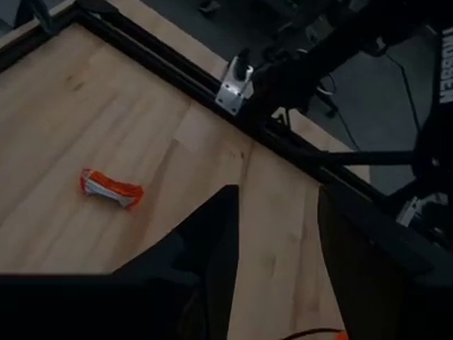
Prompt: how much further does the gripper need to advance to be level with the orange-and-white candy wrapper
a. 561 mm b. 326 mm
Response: b

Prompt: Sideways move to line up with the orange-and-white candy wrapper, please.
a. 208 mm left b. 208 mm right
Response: a

